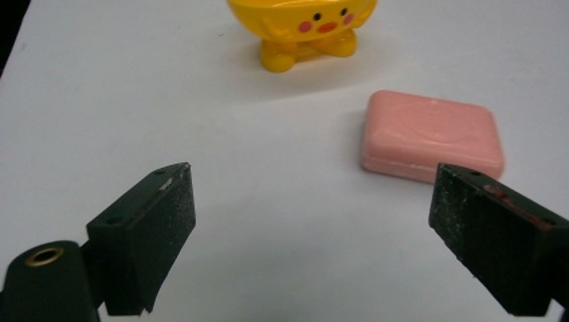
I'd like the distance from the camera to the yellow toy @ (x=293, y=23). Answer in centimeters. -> Around 20.1 cm.
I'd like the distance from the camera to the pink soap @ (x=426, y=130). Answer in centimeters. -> Around 16.7 cm.
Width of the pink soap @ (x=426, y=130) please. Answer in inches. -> Around 2.9 in.
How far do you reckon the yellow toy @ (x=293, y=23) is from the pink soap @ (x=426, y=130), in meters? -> Around 0.114 m.
